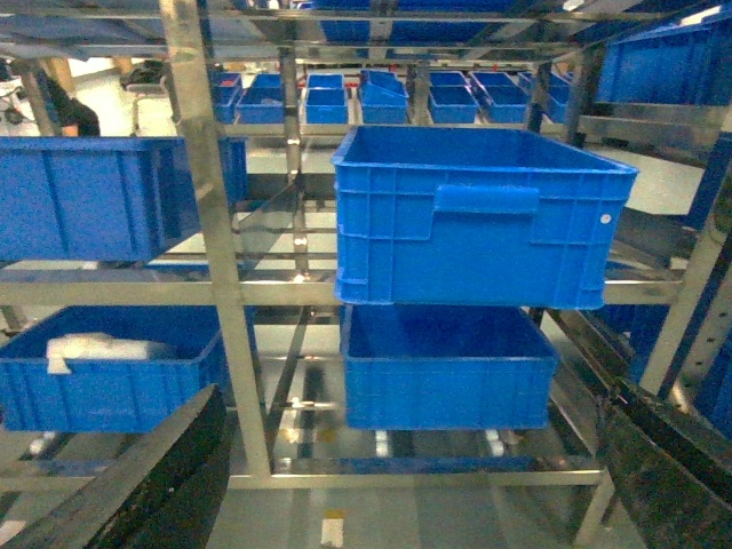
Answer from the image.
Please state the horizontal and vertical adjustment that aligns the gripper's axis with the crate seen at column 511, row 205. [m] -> Right 0.127m, down 0.094m.
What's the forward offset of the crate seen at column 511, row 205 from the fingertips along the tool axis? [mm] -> 364mm.
